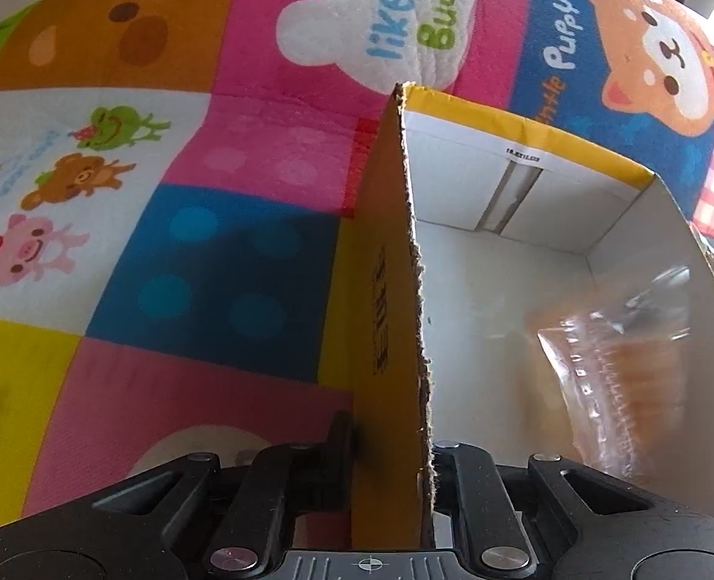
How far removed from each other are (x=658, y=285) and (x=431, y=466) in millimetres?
183

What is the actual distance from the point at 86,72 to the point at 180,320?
21.8 centimetres

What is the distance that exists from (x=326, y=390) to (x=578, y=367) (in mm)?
124

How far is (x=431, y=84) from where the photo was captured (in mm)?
286

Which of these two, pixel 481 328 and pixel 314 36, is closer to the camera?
pixel 481 328

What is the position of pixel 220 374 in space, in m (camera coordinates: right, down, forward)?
(-0.054, 0.033, 0.173)

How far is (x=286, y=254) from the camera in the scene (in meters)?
0.215

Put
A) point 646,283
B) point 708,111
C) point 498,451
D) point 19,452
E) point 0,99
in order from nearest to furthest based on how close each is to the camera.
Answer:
1. point 19,452
2. point 498,451
3. point 646,283
4. point 0,99
5. point 708,111

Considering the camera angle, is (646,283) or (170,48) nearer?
(646,283)

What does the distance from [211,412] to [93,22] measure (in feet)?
0.960

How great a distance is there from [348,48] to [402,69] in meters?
0.039

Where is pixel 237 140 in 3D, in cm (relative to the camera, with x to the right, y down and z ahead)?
(-7.2, -9.0, 26.1)

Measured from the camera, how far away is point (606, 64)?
0.282m

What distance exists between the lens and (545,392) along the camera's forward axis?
198 mm

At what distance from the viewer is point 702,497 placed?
13.7 centimetres

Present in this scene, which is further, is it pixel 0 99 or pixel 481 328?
pixel 0 99

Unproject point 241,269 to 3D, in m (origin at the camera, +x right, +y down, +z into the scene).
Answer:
(-0.052, -0.009, 0.204)

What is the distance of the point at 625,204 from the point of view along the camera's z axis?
22.3 cm

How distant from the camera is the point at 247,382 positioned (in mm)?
174

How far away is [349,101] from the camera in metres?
0.289

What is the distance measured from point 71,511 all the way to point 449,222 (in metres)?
0.221

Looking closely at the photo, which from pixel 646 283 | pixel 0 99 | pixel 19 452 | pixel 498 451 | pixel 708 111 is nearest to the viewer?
pixel 19 452

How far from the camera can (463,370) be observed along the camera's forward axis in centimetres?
19.8
